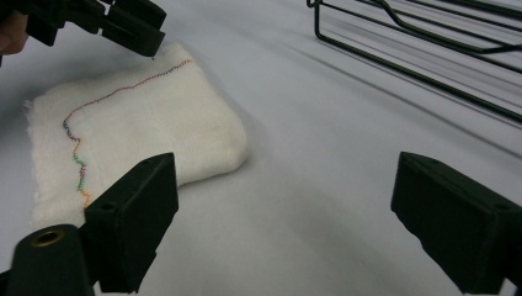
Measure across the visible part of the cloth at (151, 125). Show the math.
Actual size ~ 15.1 cm
Endpoints: (35, 167), (222, 100)
Apparent size = sqrt((222 - 35)**2 + (167 - 100)**2) = 199 px
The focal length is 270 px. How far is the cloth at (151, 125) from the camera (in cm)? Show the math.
Depth = focal length * actual size / apparent size = 270 * 15.1 / 199 = 20.5 cm
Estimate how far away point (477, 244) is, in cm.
6.5
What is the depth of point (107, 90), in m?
0.239
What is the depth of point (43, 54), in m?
0.292
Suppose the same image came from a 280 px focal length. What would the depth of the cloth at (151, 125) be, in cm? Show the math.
Depth = focal length * actual size / apparent size = 280 * 15.1 / 199 = 21.2 cm
